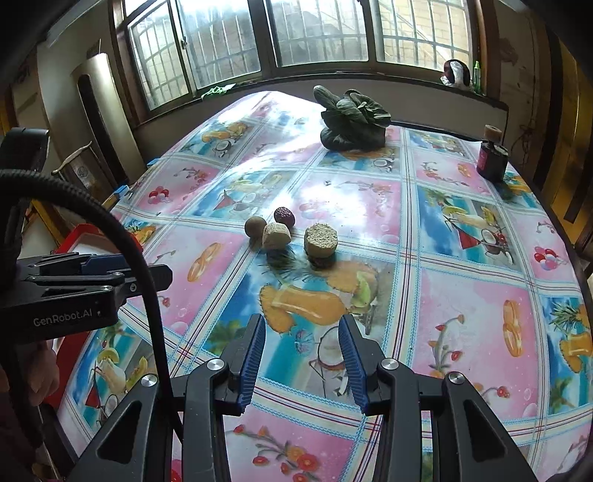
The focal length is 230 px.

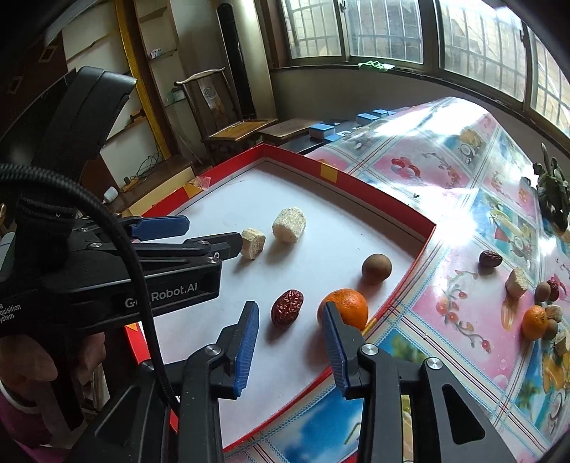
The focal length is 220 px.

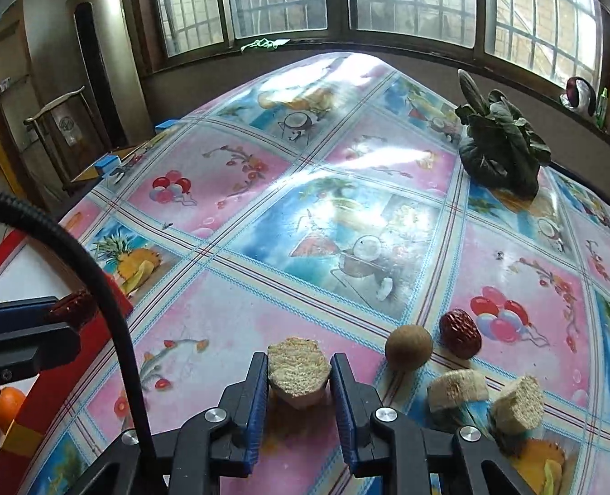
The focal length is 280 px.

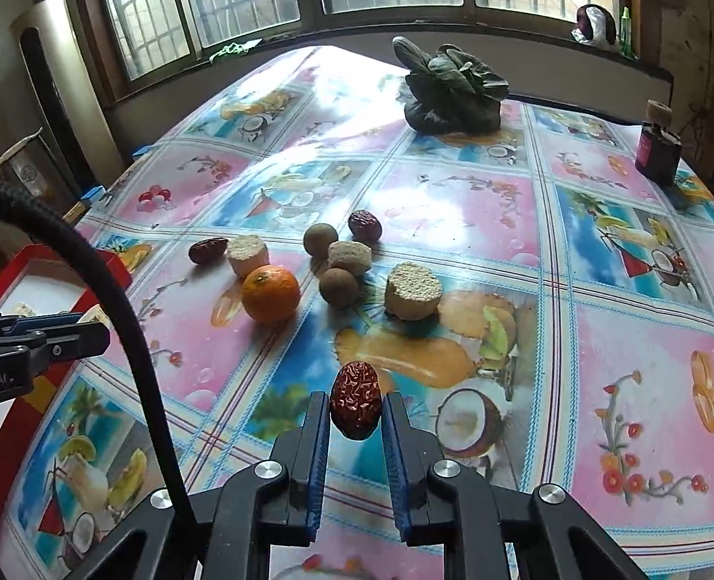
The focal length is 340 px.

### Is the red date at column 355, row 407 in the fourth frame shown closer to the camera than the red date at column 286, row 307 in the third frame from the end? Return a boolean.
True

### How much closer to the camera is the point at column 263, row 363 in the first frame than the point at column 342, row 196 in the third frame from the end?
4 inches.

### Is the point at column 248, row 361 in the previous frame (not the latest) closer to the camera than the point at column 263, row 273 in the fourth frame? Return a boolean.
True

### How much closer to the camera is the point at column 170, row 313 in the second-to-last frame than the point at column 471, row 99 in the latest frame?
8 inches.

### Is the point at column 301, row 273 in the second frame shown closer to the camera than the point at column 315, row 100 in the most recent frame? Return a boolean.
True

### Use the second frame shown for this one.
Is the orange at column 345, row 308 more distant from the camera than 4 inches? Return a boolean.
True

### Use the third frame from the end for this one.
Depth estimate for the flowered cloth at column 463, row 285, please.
6 inches.

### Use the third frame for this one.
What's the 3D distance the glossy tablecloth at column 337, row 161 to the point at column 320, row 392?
9 inches.

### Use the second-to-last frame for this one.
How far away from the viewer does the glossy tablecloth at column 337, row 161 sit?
11 inches.

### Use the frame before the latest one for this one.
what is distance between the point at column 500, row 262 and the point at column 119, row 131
77 inches.

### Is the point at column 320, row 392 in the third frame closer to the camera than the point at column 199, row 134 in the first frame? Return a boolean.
True

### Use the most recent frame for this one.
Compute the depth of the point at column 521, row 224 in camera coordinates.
9 inches.

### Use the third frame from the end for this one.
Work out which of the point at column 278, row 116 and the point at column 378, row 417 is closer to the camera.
The point at column 378, row 417.

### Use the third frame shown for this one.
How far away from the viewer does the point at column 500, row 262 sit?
7 inches.

